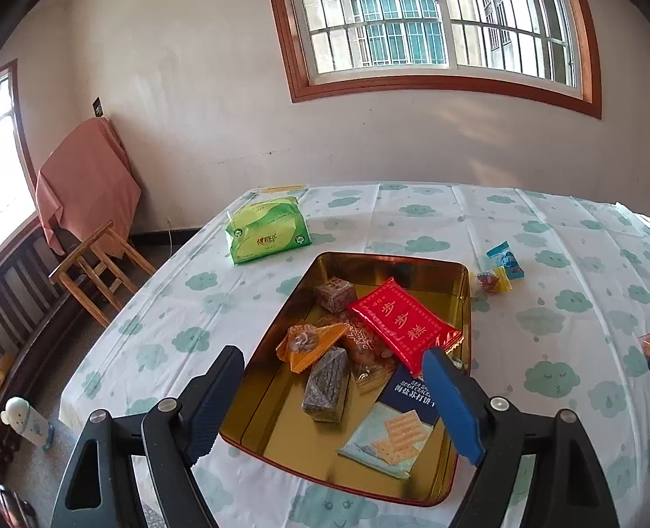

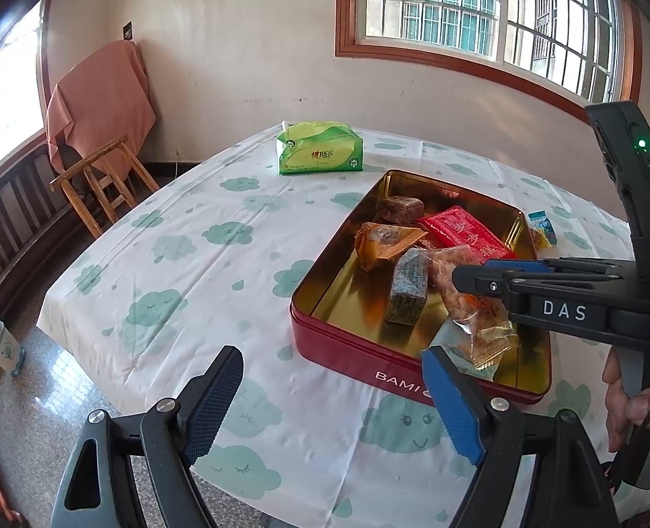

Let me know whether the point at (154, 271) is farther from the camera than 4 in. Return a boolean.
True
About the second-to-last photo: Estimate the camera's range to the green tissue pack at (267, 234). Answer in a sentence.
It's 16.5 in away.
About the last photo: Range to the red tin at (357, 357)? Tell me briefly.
About 5.9 in.
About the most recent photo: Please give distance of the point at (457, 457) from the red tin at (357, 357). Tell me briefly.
Straight line: 3.9 in.
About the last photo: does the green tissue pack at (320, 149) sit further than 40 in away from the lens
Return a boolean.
False
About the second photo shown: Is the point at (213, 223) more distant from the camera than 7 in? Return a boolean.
True
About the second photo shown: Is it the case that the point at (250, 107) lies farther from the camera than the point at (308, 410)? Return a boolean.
True
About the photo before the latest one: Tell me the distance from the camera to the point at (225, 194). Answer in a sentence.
The point at (225, 194) sits about 63.6 in away.
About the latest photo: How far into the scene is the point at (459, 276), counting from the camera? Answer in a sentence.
That's 6.3 in.
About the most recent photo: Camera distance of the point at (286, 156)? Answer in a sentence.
It's about 15.3 in away.
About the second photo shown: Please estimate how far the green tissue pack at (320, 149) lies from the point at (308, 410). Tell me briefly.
Roughly 14.1 in in a straight line.
